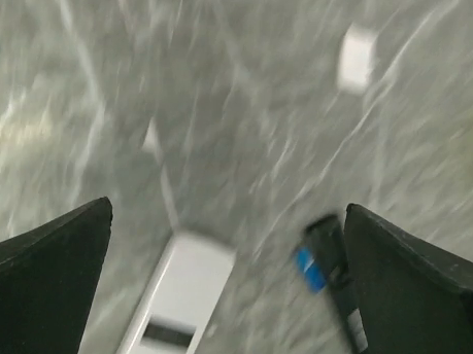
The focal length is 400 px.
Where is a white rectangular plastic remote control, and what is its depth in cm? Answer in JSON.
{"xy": [180, 296], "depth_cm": 29.8}
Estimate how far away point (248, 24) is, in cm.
32.4
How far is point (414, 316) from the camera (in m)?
0.088
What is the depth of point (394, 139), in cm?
38.6
